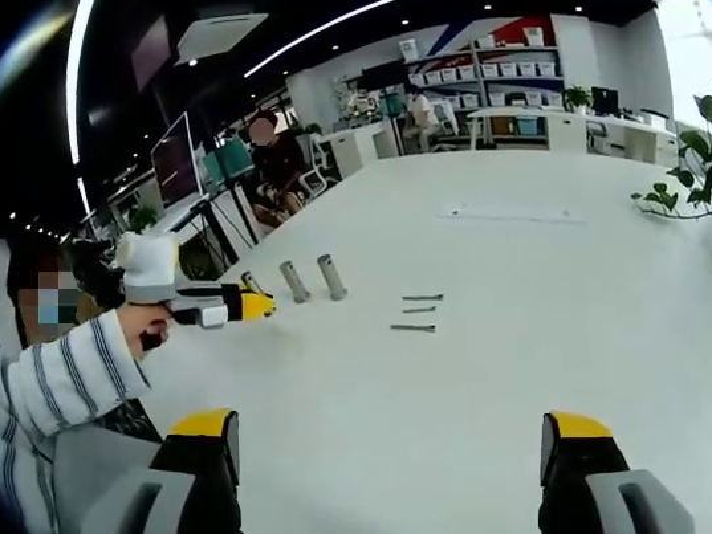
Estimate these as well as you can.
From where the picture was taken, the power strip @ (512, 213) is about 46 cm away.
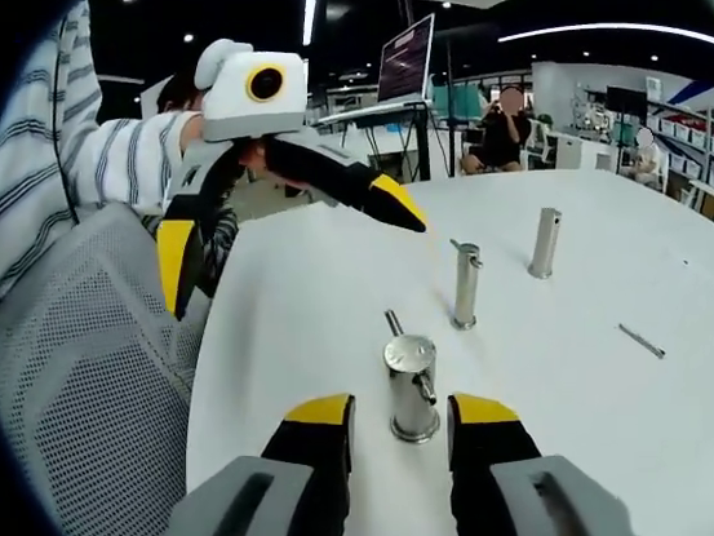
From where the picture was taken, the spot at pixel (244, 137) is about 17 cm away.
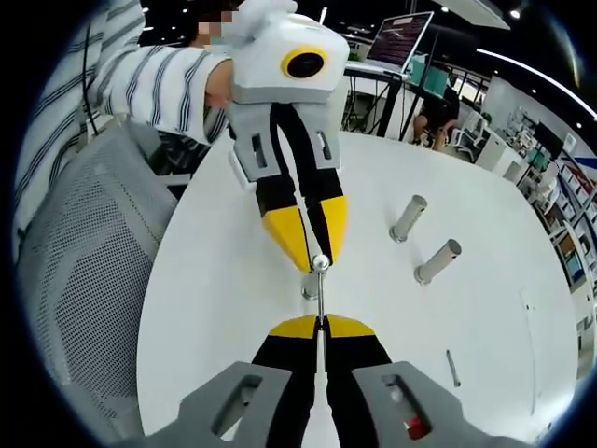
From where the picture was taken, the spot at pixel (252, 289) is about 18 cm away.
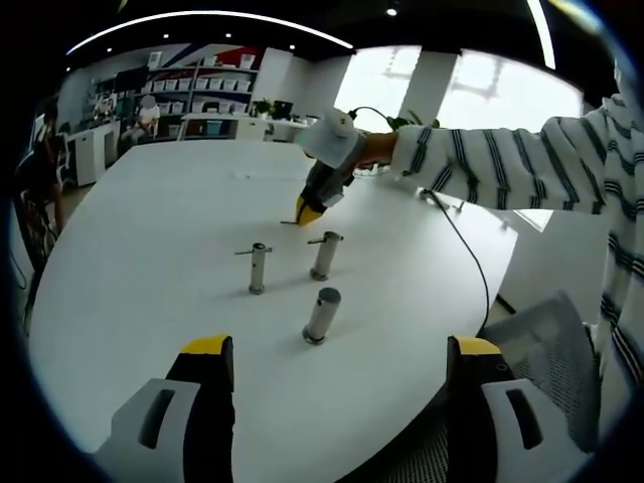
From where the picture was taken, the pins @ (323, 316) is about 18 cm away.
